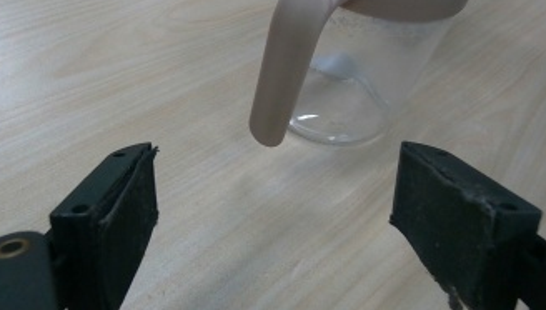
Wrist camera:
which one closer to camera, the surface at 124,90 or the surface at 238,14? the surface at 124,90
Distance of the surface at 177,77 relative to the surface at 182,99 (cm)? 1.9 centimetres
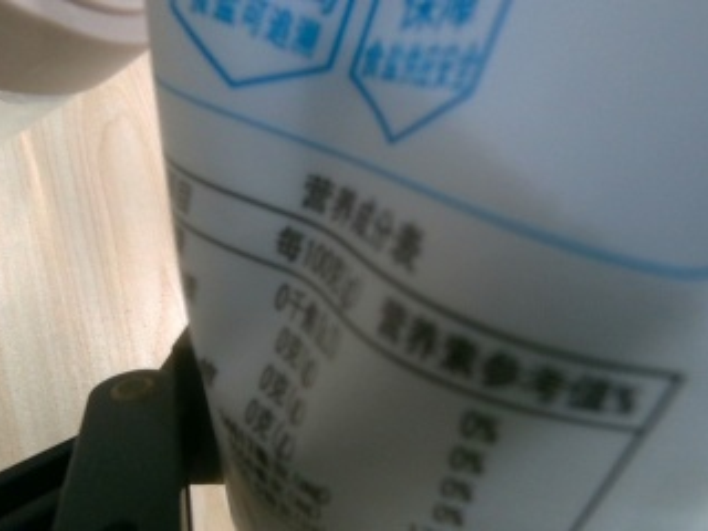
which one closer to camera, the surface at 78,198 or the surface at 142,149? the surface at 78,198
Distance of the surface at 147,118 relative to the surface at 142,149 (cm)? 2.0 centimetres
